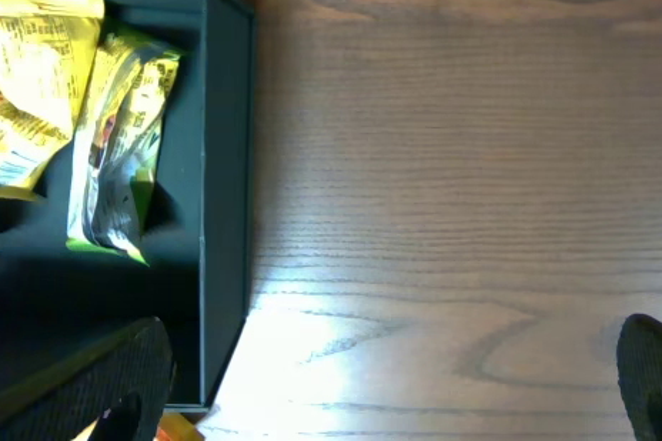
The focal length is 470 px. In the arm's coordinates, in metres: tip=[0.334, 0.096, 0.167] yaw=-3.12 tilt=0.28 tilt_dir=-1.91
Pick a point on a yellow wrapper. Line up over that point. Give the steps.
Yellow wrapper: pixel (30, 26)
Where the gripper would land: (357, 190)
Error right in the image ≈ -0.141 m
Error up in the image ≈ 0.081 m
Image right, in the arm's axes = (cos(yaw), sin(yaw)) = (cos(-3.12), sin(-3.12)) = (-1.000, -0.022)
Image up, in the arm's axes = (-sin(yaw), cos(yaw)) = (0.022, -1.000)
Move = error right * image right + error up * image up = -0.141 * (-1.000, -0.022) + 0.081 * (0.022, -1.000) = (0.143, -0.078) m
Target = tip + move = (0.334, 0.096) + (0.143, -0.078) = (0.477, 0.018) m
Length of the move = sqrt(0.143^2 + (-0.078)^2) = 0.163 m
Lined up before the move (within 0.02 m)? 0.163 >= 0.02, so no
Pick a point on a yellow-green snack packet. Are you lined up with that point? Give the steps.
Yellow-green snack packet: pixel (136, 64)
Where the gripper would land: (357, 190)
Error right in the image ≈ -0.105 m
Error up in the image ≈ 0.067 m
Image right, in the arm's axes = (cos(yaw), sin(yaw)) = (cos(-3.12), sin(-3.12)) = (-1.000, -0.022)
Image up, in the arm's axes = (-sin(yaw), cos(yaw)) = (0.022, -1.000)
Move = error right * image right + error up * image up = -0.105 * (-1.000, -0.022) + 0.067 * (0.022, -1.000) = (0.106, -0.065) m
Target = tip + move = (0.334, 0.096) + (0.106, -0.065) = (0.440, 0.031) m
Length of the move = sqrt(0.106^2 + (-0.065)^2) = 0.124 m
Lined up (within 0.02 m)? 0.124 >= 0.02, so no
